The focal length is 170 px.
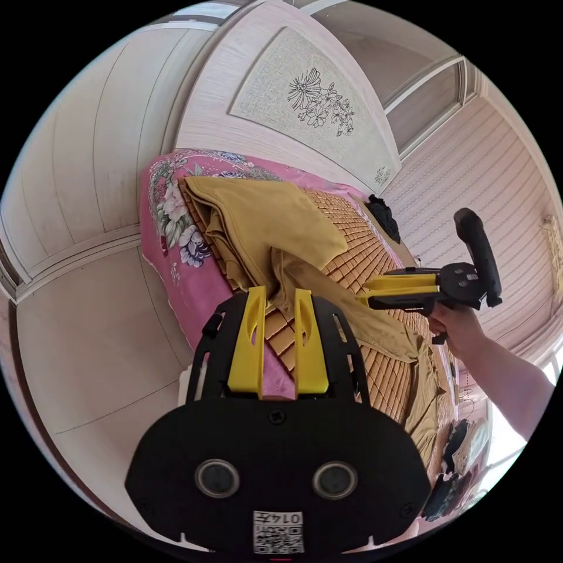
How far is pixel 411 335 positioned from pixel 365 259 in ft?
1.13

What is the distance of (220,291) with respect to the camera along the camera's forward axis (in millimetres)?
224

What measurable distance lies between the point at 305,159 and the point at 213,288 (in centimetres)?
71.7

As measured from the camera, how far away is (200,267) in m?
0.23

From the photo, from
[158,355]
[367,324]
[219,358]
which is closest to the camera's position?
[219,358]

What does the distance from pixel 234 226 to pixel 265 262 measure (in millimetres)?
75

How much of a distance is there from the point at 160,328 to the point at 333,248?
2.484ft

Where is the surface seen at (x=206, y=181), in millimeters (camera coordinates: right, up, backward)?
(-142, 194, -248)

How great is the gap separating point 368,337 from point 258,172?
55.4 centimetres

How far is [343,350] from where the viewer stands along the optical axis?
2.95 inches

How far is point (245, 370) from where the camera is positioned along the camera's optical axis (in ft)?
0.21

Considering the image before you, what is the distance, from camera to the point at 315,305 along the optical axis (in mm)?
101

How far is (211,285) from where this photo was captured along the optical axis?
224mm

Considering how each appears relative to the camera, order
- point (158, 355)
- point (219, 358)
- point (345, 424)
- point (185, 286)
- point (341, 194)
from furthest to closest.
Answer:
point (341, 194)
point (158, 355)
point (185, 286)
point (219, 358)
point (345, 424)

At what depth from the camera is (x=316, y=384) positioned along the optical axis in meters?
0.06

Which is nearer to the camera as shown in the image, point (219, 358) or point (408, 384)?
point (219, 358)

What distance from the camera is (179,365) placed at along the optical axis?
1.912 feet

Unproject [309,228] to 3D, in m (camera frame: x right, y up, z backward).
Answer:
(0.061, 0.137, -0.369)

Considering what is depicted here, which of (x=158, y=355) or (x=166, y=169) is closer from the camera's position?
(x=166, y=169)

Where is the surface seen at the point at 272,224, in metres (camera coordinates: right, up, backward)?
(-0.021, 0.120, -0.303)

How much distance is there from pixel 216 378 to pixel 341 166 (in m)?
1.08

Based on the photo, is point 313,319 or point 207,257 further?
point 207,257

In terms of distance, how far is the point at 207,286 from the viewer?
0.735 feet
